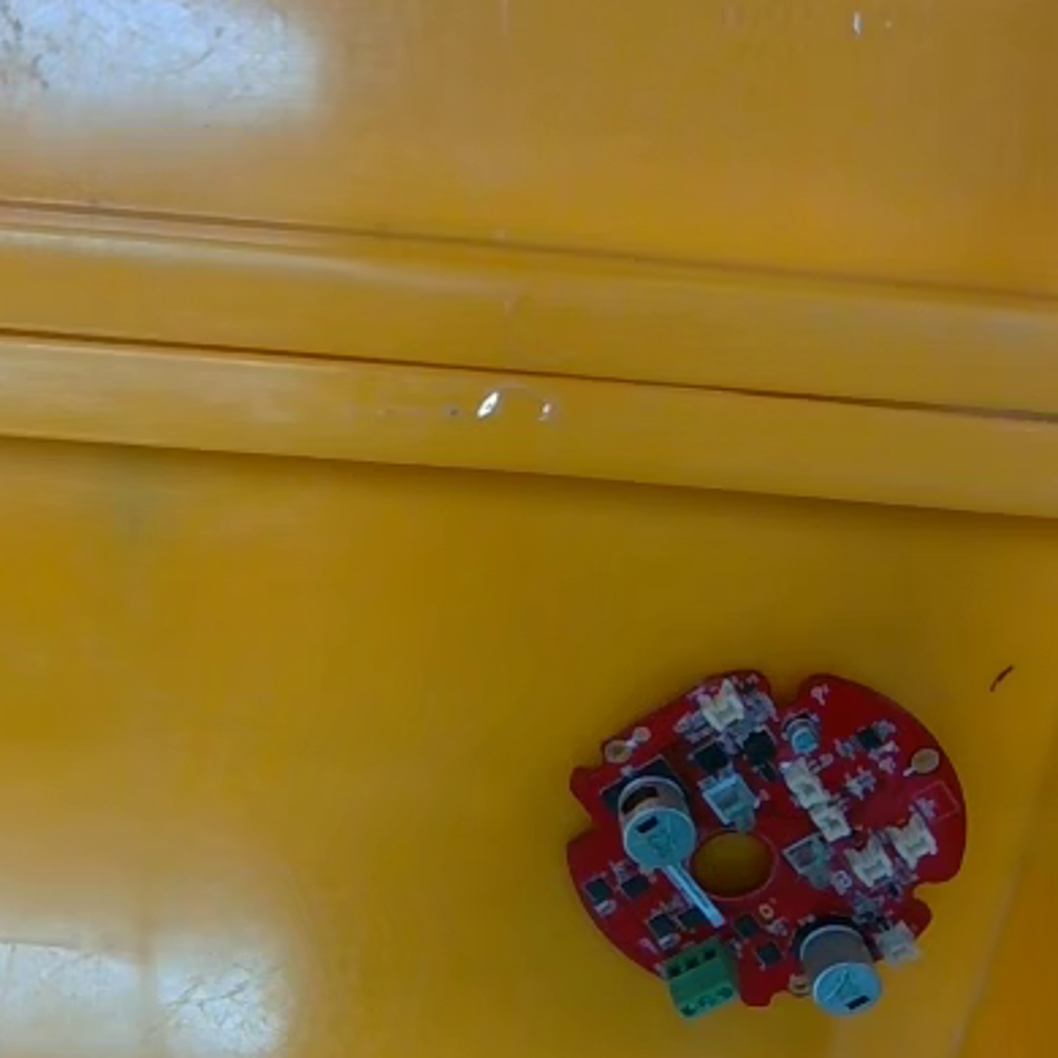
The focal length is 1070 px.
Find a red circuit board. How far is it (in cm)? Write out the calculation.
Location: (904, 809)
Endpoints: (581, 895), (951, 768)
Apparent size = √((951 - 581)² + (895 - 768)²) = 391 px
Real size ≈ 9.0 cm
Depth = focal length · real size / apparent size = 1070 · 9.0 / 391 = 24.6 cm
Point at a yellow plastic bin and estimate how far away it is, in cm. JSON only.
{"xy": [221, 435], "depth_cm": 17.2}
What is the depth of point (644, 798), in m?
0.242
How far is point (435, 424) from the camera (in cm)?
16.9
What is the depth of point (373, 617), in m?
0.243
